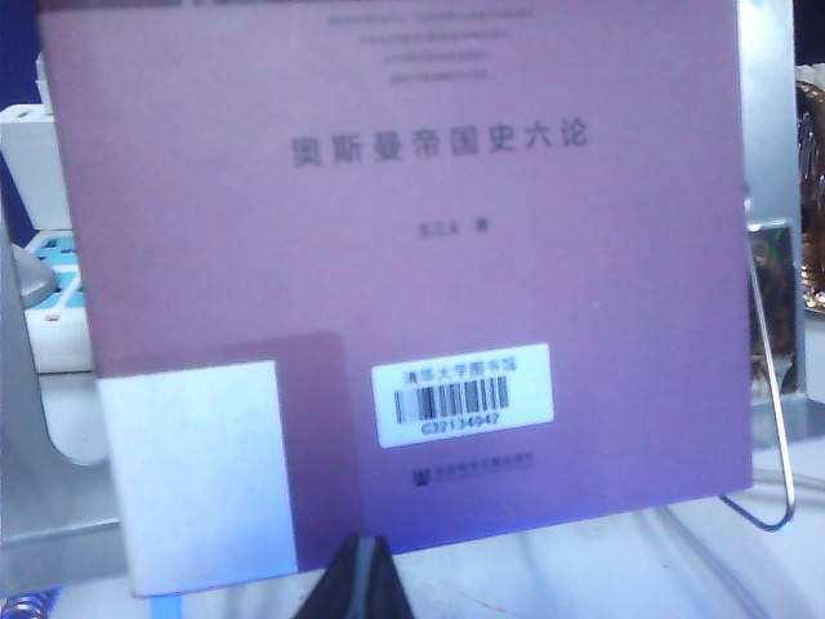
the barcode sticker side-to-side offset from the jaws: 12 millimetres to the right
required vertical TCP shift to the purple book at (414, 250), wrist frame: 31 millimetres up
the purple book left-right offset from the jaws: 7 millimetres to the right
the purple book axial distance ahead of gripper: 49 millimetres
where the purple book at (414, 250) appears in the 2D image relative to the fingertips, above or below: above
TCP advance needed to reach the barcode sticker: 35 millimetres
